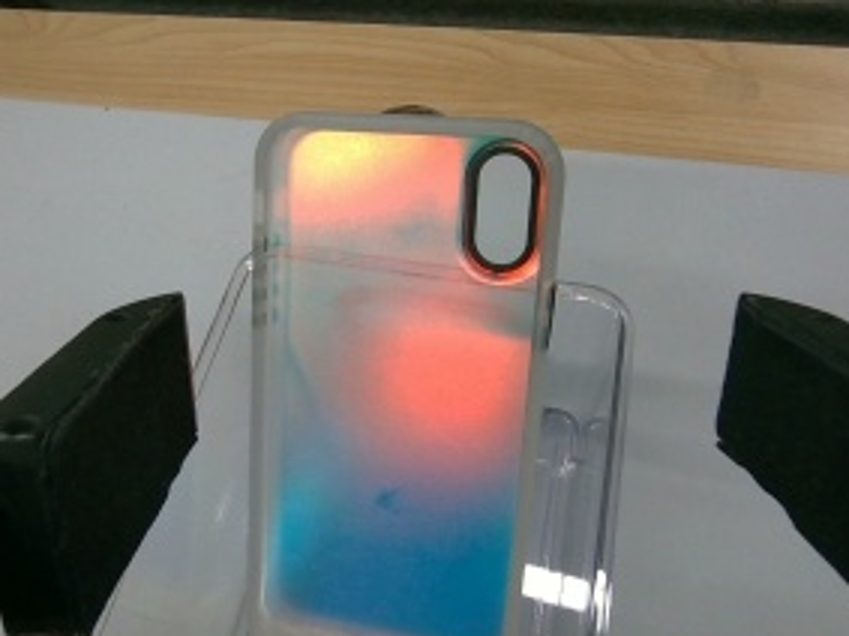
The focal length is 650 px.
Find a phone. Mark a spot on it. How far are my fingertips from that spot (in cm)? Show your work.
Where the fingertips would meet: at (449, 322), depth ~ 11.2 cm
Phone: at (409, 202), depth ~ 15.5 cm
Forward = object depth - fingertip depth = 15.5 - 11.2 = 4.3 cm
Right of the fingertips ~ -0.6 cm
Down from the fingertips ~ -2.6 cm
Distance = sqrt(forward**2 + right**2 + down**2) = sqrt(4.3**2 + (-0.6)**2 + (-2.6)**2) = 5.1 cm
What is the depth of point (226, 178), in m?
0.288
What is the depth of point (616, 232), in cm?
24.6
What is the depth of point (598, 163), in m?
0.264
